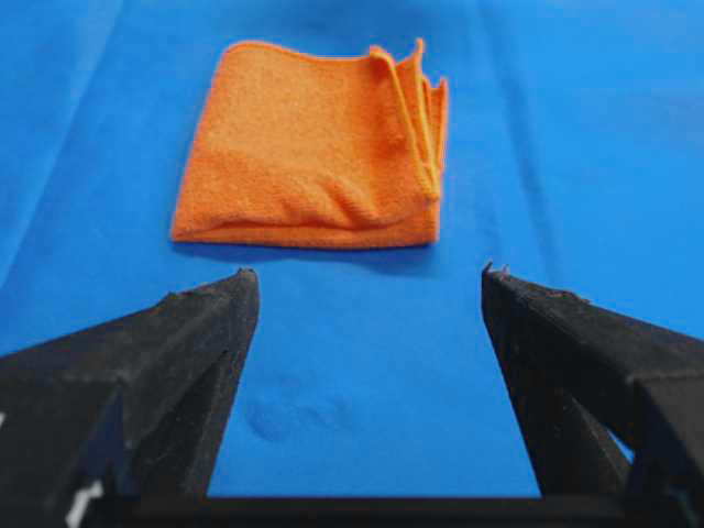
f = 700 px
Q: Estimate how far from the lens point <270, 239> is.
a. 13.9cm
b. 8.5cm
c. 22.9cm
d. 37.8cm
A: d.
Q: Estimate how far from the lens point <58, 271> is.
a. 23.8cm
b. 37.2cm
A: b.
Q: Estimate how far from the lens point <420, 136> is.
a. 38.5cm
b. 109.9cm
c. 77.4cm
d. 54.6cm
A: a.
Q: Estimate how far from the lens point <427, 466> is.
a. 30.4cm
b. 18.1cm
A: a.
